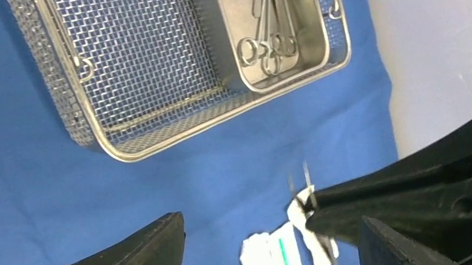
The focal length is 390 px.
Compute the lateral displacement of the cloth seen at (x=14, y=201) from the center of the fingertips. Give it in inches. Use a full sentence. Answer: Laterally, the cloth seen at (x=14, y=201) lies away from the gripper tips by 7.5 in to the left.
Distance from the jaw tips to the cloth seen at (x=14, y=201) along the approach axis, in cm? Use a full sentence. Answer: The along-axis distance from the fingertips to the cloth seen at (x=14, y=201) works out to 8.6 cm.
